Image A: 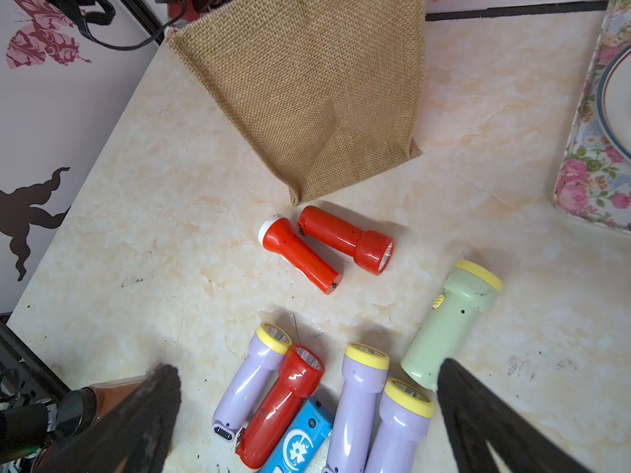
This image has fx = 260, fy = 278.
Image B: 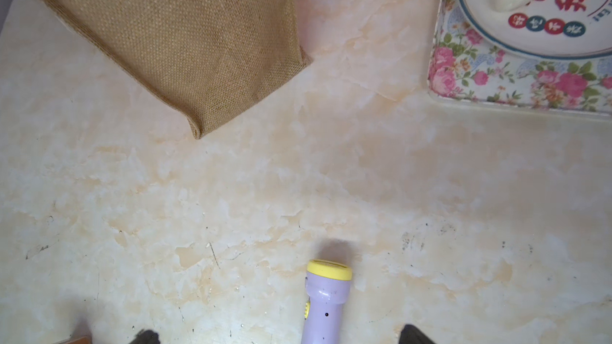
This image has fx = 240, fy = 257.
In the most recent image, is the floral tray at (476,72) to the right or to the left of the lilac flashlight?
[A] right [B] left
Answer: A
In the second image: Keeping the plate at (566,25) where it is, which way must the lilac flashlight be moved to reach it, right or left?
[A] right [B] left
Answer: A
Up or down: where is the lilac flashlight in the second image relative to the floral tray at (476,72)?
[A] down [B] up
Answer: A
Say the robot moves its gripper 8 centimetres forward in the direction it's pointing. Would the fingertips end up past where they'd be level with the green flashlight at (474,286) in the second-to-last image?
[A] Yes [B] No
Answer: B
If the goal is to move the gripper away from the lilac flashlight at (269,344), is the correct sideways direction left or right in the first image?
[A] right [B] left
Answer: A
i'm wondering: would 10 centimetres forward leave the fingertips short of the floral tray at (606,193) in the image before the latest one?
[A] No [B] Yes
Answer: B
